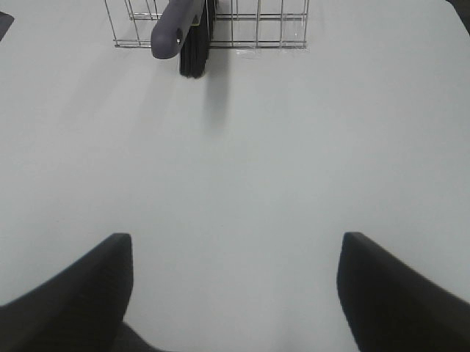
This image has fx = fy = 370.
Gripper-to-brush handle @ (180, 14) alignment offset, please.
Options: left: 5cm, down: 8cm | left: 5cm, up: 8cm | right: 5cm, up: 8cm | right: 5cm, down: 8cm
left: 5cm, up: 8cm
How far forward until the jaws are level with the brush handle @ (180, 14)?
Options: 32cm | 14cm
32cm
